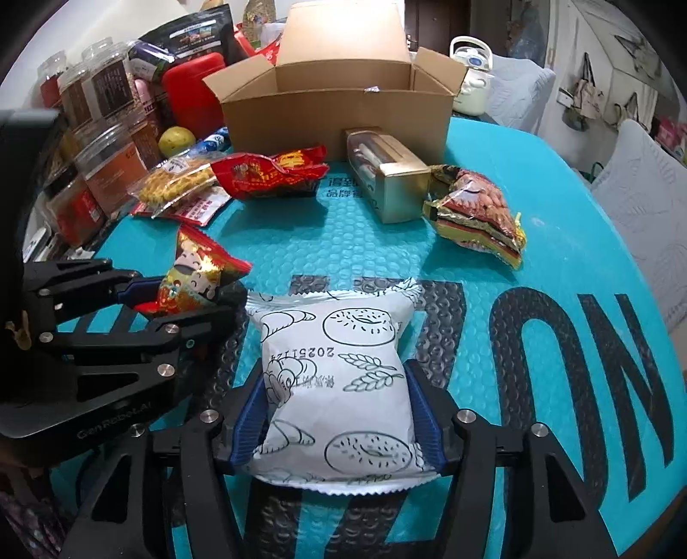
Say which is nearer to the lens: point [308, 491] or point [276, 455].
point [276, 455]
Say which is nearer to the lens: point [490, 290] or point [115, 233].
point [490, 290]
Say which is nearer to the lens: point [137, 159] or point [322, 73].
point [137, 159]
How far off is point [364, 218] from whoever took this picture? I need it in inches.
7.9
